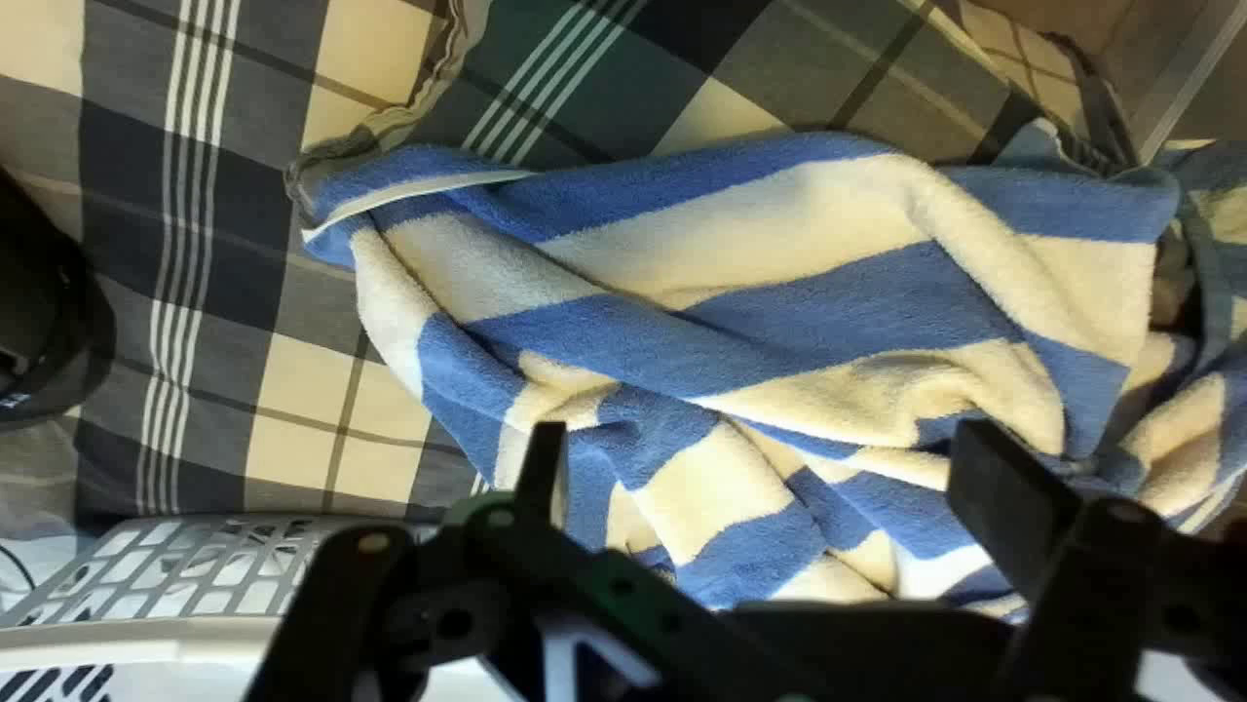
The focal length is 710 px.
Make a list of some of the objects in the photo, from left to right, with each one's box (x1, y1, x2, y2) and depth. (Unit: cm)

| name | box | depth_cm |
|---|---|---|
| black plastic object | [0, 173, 113, 431] | 59.5 |
| white plastic laundry basket | [0, 515, 366, 702] | 59.4 |
| blue white striped towel | [294, 134, 1247, 613] | 40.8 |

